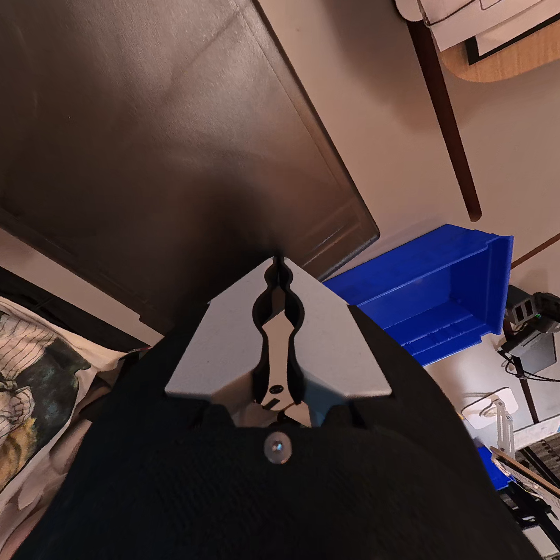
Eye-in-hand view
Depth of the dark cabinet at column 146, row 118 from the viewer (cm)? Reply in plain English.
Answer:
About 10.7 cm from the camera.
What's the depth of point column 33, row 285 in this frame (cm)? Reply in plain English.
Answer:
The depth is 39.7 cm.
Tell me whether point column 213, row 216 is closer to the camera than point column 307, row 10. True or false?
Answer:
true
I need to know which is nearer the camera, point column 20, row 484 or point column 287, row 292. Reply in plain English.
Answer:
Point column 287, row 292 is closest.
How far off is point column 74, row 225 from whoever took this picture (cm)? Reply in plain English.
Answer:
I'd say 12.4 cm.
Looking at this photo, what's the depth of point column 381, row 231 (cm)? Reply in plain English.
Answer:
I'd say 40.3 cm.
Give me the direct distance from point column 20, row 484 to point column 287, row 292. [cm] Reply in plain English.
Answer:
51.9 cm
